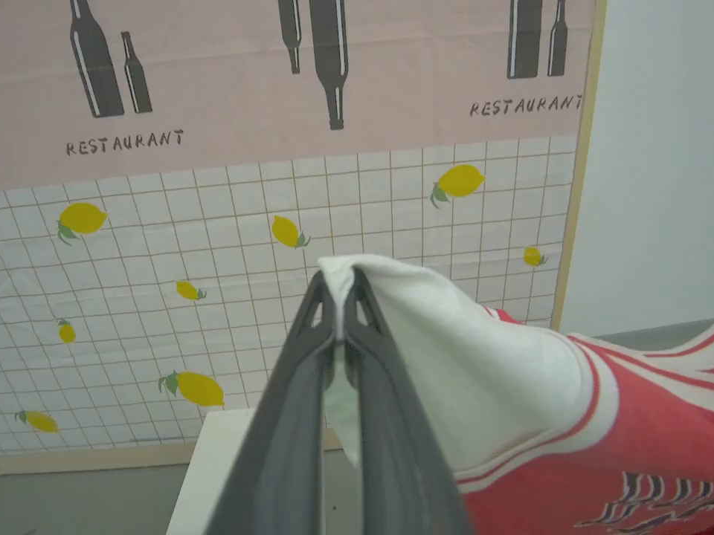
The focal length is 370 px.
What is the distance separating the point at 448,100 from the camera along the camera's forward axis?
0.53 meters

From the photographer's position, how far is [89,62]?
436 millimetres

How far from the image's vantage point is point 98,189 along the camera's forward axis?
1.656ft

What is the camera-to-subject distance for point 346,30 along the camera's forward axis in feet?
1.55

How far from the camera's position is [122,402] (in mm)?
672

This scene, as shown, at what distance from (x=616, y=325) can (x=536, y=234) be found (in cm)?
55.4

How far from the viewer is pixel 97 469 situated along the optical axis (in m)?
0.74

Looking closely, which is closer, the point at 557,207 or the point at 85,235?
the point at 85,235

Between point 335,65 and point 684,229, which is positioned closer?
point 335,65

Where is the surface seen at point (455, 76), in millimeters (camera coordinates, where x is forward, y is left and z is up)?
(518, -141, 276)

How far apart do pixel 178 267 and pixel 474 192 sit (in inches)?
19.65

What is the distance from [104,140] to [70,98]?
0.07m

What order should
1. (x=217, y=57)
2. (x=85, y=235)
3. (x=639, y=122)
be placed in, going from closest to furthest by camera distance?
1. (x=217, y=57)
2. (x=85, y=235)
3. (x=639, y=122)

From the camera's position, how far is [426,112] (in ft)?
1.75

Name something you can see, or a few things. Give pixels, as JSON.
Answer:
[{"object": "garment", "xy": [600, 439]}]

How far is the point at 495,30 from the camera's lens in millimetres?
501

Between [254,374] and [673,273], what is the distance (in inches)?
40.95

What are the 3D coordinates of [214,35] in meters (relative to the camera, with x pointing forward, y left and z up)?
(0.449, 0.188, 0.310)
